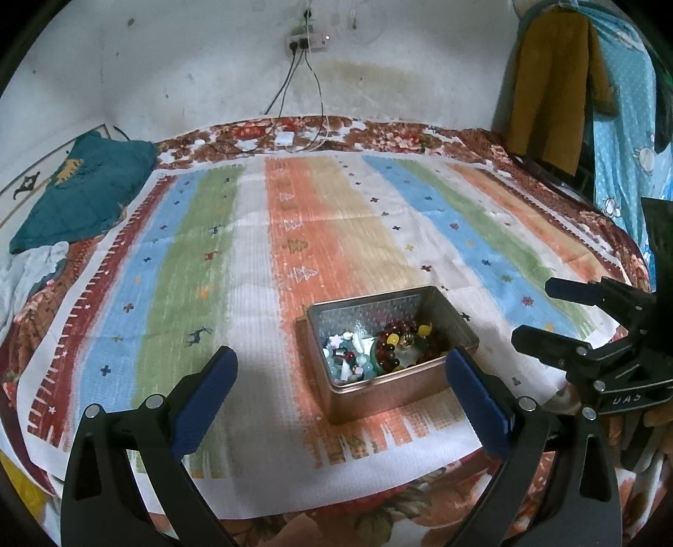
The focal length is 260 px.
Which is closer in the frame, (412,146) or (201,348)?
(201,348)

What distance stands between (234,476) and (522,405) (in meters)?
0.21

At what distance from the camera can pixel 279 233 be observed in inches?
17.29

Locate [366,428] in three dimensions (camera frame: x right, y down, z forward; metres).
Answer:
(0.023, 0.136, 0.206)

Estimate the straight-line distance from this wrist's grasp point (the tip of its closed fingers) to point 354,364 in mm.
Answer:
134

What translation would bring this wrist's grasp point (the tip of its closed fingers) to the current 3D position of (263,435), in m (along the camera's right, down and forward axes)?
(-0.068, 0.104, 0.060)

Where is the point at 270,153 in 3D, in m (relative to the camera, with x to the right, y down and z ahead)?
(-0.238, -0.417, 0.774)

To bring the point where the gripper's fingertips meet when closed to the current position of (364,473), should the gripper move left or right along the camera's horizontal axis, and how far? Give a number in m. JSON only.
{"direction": "right", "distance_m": 0.020}

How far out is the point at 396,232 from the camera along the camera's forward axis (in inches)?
18.42

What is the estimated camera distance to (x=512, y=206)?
0.66 m

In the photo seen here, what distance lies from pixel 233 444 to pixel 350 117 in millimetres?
1208

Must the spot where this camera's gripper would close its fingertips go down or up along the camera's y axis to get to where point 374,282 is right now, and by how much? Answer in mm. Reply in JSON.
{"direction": "up", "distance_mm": 28}

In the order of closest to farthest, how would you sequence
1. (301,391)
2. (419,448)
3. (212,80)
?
(419,448), (301,391), (212,80)

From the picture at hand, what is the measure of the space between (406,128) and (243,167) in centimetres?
78.0

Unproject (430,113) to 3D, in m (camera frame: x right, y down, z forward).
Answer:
(0.452, -0.839, 1.067)

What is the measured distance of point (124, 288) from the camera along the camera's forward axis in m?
0.30

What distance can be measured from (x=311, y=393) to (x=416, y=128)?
4.027 feet

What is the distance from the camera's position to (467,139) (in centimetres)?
103.9

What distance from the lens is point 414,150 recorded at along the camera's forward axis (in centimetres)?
93.5

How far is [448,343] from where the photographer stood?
9.71 inches

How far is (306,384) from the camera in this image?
0.24 m

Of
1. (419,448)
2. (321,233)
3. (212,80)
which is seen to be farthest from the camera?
(212,80)

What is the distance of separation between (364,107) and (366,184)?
26.34 inches

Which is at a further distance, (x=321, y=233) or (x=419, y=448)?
(x=321, y=233)

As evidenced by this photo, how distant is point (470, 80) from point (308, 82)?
2.803 ft

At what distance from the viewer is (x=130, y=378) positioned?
0.20 metres

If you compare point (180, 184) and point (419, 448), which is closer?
point (419, 448)
